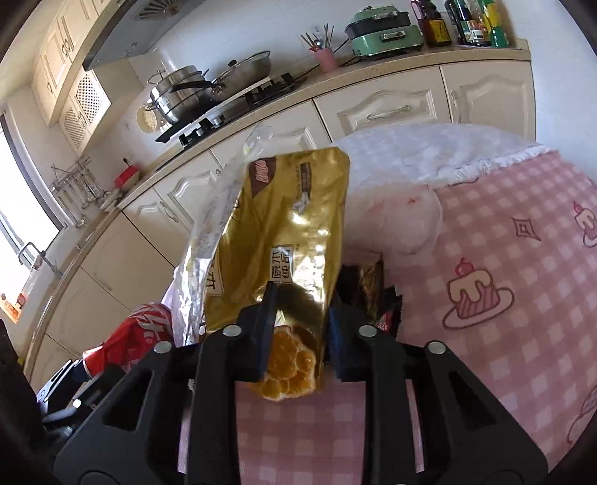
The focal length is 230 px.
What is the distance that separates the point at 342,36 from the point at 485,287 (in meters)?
1.17

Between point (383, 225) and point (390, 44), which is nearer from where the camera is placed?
point (383, 225)

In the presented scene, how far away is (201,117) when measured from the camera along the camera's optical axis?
0.80 m

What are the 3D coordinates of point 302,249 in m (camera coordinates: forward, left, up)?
(0.113, -0.001, -0.009)

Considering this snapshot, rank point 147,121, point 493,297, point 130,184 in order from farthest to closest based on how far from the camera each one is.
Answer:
point 130,184 → point 147,121 → point 493,297

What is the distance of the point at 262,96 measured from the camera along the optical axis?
864 millimetres

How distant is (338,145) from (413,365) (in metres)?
0.36

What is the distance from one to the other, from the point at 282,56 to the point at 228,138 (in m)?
0.62

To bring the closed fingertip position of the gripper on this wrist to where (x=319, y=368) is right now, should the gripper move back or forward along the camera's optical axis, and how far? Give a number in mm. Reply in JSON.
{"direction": "back", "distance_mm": 35}

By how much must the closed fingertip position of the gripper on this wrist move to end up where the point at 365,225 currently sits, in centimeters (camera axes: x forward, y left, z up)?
(2.5, -4.4, 4.0)

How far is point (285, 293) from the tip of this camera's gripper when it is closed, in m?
0.02

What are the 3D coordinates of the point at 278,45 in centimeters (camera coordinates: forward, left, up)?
(88.2, 10.9, 93.4)

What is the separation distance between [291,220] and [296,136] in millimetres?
647

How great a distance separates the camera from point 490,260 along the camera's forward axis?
12.4 cm

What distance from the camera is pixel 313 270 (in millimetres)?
108

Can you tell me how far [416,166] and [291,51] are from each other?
1.07m

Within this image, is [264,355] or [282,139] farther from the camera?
[282,139]

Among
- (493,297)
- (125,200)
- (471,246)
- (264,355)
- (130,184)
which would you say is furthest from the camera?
(130,184)

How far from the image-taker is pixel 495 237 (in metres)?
0.13

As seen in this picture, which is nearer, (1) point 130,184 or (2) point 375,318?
(2) point 375,318

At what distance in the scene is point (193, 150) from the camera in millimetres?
764

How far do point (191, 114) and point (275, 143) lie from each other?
0.54 metres

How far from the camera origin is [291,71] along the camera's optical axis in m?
0.97

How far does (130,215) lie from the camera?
1088 millimetres

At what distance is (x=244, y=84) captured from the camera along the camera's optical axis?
749 millimetres

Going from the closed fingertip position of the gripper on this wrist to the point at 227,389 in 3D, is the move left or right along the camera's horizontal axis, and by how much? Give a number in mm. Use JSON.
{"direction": "left", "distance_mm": 21}

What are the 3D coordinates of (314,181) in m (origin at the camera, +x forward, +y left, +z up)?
(0.119, -0.008, 0.026)
